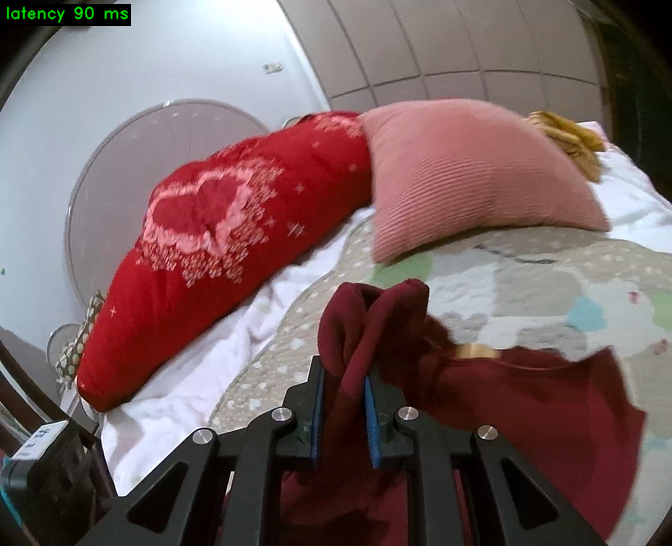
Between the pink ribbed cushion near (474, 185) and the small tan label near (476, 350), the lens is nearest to the small tan label.
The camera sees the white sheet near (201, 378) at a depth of 14in.
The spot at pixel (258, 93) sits 49in from the camera.
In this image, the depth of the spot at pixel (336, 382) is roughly 4in.
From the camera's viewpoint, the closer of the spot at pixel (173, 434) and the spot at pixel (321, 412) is the spot at pixel (321, 412).
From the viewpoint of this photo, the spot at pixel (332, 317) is 4in away.
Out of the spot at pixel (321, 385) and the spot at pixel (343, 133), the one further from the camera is the spot at pixel (343, 133).
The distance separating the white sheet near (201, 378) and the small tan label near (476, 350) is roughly 15in.
